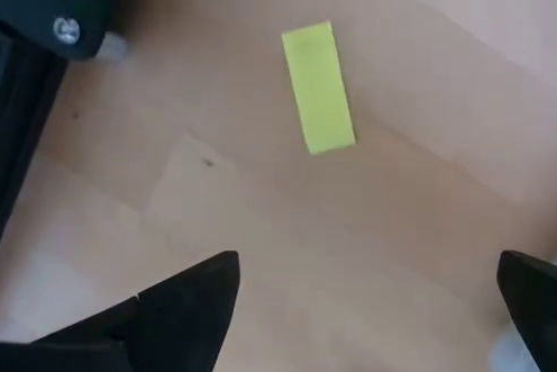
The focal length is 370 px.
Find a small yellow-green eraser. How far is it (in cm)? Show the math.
Pixel: (309, 43)
Edges: (306, 27), (332, 148)
Size in pixels = √((332 − 306)² + (148 − 27)²) = 124 px
Real size ≈ 5.0 cm
Depth = focal length × real size / size in pixels = 370 × 5.0 / 124 = 14.9 cm
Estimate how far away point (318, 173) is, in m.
0.164
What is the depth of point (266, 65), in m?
0.155
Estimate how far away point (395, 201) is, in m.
0.164
